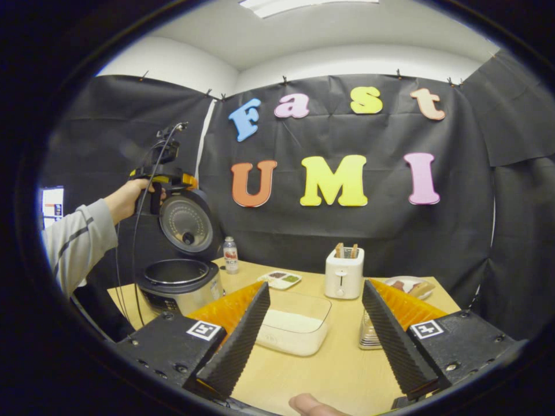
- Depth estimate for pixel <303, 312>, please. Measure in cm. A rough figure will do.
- 48 centimeters
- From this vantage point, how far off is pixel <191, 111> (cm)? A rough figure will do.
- 115 centimeters
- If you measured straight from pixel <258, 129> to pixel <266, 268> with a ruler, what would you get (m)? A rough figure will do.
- 1.00 meters
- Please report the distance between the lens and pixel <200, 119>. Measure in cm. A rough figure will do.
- 125 centimeters
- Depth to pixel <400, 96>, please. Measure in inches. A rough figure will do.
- 30 inches
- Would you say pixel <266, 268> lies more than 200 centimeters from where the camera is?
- No
